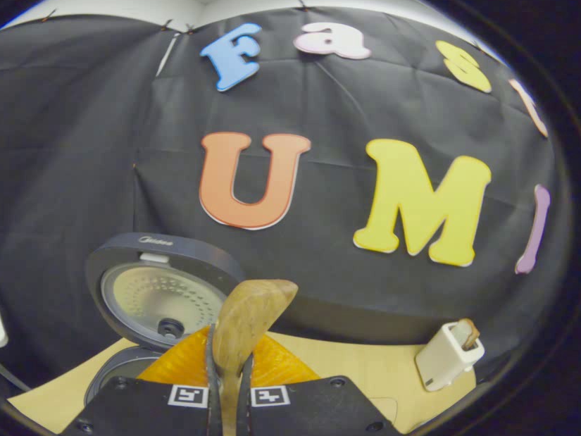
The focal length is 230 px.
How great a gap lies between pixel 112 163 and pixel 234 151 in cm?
44.9

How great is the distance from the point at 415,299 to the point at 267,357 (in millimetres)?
579

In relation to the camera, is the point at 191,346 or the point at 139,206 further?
the point at 139,206

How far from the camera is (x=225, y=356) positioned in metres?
0.084

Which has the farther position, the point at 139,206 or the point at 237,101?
the point at 139,206

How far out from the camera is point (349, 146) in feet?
1.804

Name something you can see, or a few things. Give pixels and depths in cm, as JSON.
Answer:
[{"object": "wooden spoon", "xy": [247, 322], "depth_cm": 9.2}]

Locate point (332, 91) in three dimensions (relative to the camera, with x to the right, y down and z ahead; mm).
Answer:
(141, -383, 543)

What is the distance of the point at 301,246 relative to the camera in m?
0.591

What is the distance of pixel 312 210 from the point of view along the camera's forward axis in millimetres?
582

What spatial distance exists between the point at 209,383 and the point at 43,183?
92.4 cm

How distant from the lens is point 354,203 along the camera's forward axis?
1.831ft

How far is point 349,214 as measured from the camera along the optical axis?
0.562 metres

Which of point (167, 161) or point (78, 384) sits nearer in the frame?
point (78, 384)

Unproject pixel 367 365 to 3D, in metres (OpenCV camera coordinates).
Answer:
(0.259, 0.444, 0.503)

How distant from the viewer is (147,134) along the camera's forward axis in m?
0.674

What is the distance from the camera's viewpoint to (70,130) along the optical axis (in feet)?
1.527

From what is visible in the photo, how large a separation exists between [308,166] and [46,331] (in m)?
1.316
